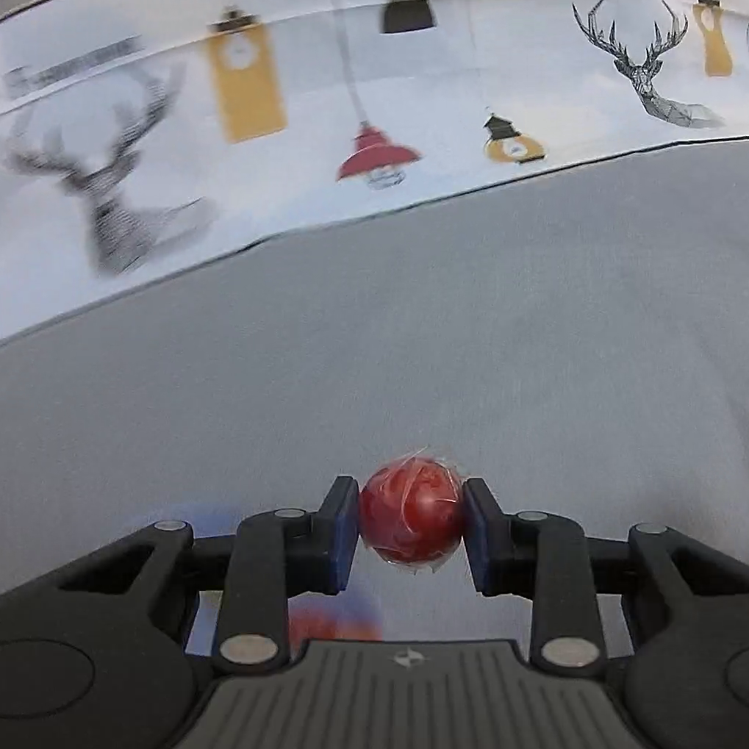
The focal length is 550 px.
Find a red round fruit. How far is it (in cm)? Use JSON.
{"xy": [411, 506], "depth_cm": 13.3}
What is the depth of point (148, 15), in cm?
37.5
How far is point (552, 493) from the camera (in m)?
0.307
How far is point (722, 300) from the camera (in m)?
0.398
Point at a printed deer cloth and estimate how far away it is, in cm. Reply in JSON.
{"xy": [181, 111], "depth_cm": 42.8}
